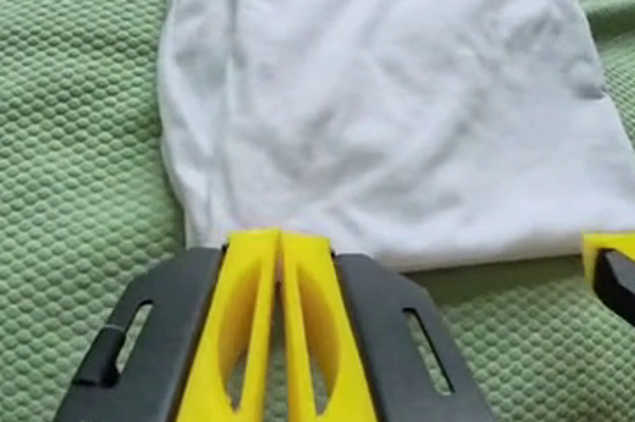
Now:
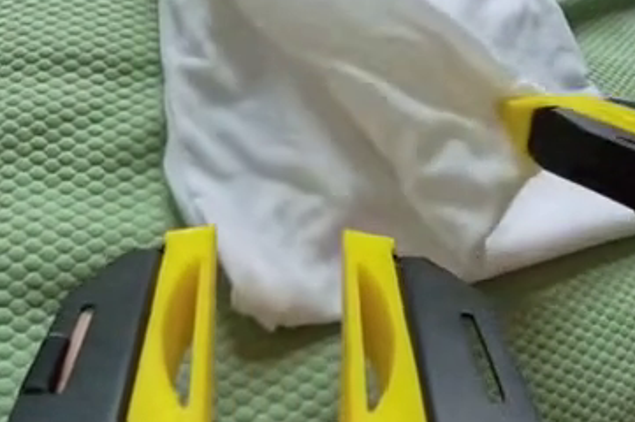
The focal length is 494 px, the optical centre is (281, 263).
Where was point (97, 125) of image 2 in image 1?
[112, 97]
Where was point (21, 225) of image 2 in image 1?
[38, 176]
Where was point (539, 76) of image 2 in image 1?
[551, 86]
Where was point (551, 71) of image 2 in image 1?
[565, 79]
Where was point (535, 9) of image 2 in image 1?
[557, 16]
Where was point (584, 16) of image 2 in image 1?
[623, 27]
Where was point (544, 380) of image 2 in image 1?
[496, 370]
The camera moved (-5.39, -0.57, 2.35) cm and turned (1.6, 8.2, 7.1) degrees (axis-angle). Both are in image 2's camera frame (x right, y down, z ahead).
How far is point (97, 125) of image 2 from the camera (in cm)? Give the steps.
Same point in image 1: (112, 97)
Lens distortion: too large to triangulate
Depth by eye ≈ 22.3 cm
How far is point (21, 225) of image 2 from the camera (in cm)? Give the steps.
Same point in image 1: (38, 176)
Lens distortion: too large to triangulate
Depth by eye ≈ 19.9 cm
